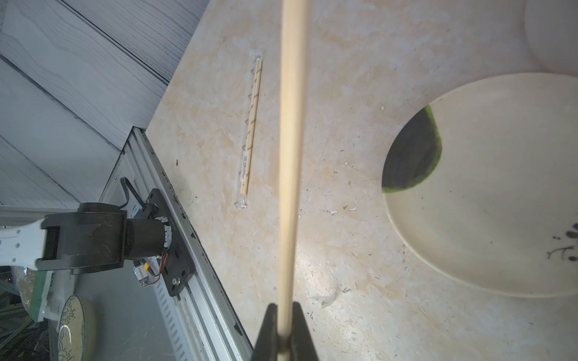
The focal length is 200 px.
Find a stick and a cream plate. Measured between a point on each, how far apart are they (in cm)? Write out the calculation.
Stick: pixel (245, 167), depth ~ 29.4 cm
Cream plate: pixel (480, 178), depth ~ 16.2 cm
Offset across the image ~ 21.6 cm
Depth offset = 29.4 - 16.2 = 13.2 cm
Total distance = sqrt(offset across the image**2 + depth offset**2) = sqrt(21.6**2 + 13.2**2) = 25.3 cm
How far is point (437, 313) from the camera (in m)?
0.169
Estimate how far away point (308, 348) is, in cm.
6.6
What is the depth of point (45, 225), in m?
0.250
